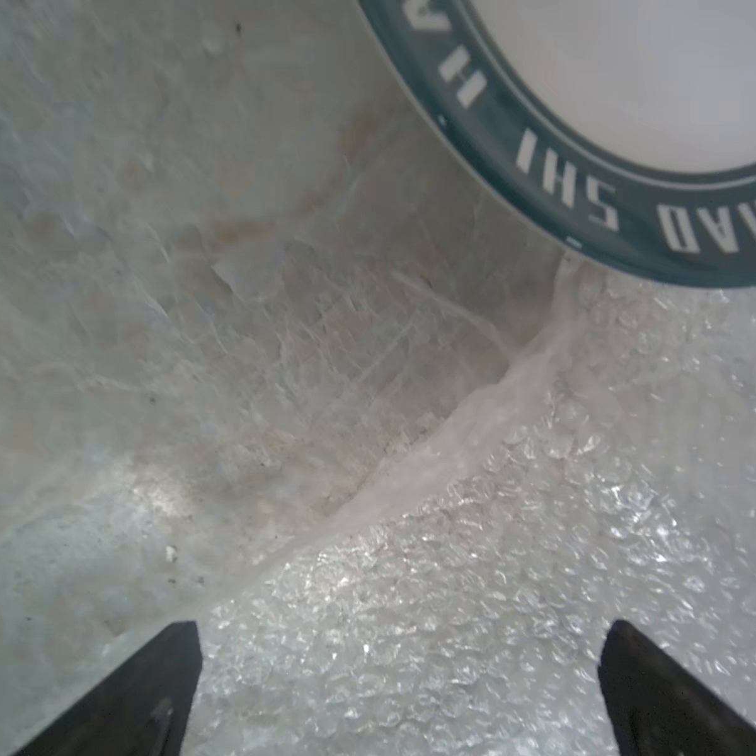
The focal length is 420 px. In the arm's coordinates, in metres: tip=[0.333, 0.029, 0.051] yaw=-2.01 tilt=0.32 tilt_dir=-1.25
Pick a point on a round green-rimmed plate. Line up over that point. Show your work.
Round green-rimmed plate: at (716, 143)
Going straight down, the gripper lands at: (380, 526)
Error right in the picture ≈ 0.088 m
Error up in the picture ≈ 0.101 m
Picture right, in the arm's axes = (cos(yaw), sin(yaw)) = (cos(-2.01), sin(-2.01)) = (-0.425, -0.905)
Picture up, in the arm's axes = (-sin(yaw), cos(yaw)) = (0.905, -0.425)
Move = error right · picture right + error up · picture up = 0.088 · (-0.425, -0.905) + 0.101 · (0.905, -0.425) = (0.054, -0.123) m
New position = tip + move = (0.333, 0.029) + (0.054, -0.123) = (0.387, -0.094) m
Distance to move = √(0.054² + (-0.123)²) = 0.134 m
Lined up before the move (within 0.02 m)? 0.134 ≥ 0.02, so no
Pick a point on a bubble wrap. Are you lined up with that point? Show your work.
Bubble wrap: at (733, 468)
Going straight down, the gripper lands at: (380, 526)
Error right in the picture ≈ 0.128 m
Error up in the picture ≈ 0.005 m
Picture right, in the arm's axes = (cos(yaw), sin(yaw)) = (cos(-2.01), sin(-2.01)) = (-0.425, -0.905)
Picture up, in the arm's axes = (-sin(yaw), cos(yaw)) = (0.905, -0.425)
Move = error right · picture right + error up · picture up = 0.128 · (-0.425, -0.905) + 0.005 · (0.905, -0.425) = (-0.050, -0.118) m
New position = tip + move = (0.333, 0.029) + (-0.050, -0.118) = (0.283, -0.089) m
Distance to move = √((-0.050)² + (-0.118)²) = 0.128 m
Lined up (within 0.02 m)? 0.128 ≥ 0.02, so no
